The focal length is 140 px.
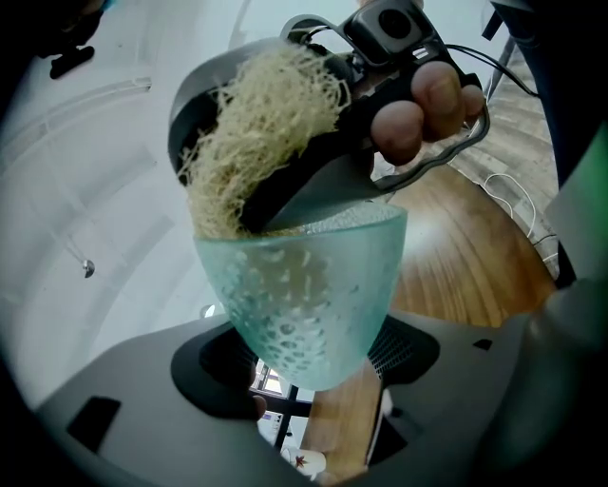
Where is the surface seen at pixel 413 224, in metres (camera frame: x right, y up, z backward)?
(0.269, 0.039, -0.306)

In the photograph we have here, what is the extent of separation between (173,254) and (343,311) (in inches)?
159.50

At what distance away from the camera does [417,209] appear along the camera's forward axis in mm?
307

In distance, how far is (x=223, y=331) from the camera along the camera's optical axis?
4.8 cm

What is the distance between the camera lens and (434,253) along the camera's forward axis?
22.3cm

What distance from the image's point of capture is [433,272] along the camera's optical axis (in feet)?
0.69

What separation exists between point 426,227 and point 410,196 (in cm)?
13.3

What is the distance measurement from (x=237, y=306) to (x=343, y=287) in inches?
1.46

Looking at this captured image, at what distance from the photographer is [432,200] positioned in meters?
0.26

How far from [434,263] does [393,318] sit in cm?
25.6

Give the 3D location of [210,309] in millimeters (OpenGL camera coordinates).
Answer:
(-2247, -1628, -2830)

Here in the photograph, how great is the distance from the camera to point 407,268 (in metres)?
0.28

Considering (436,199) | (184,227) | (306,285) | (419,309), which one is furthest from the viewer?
(184,227)

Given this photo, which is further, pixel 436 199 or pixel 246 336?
pixel 436 199

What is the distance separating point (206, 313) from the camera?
271.5 cm

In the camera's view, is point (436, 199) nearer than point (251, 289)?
No

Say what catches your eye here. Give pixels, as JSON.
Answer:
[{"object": "pale green dimpled glass cup", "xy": [304, 285]}, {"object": "straw-coloured loofah scrubber", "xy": [256, 133]}]

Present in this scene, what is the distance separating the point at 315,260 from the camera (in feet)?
0.12
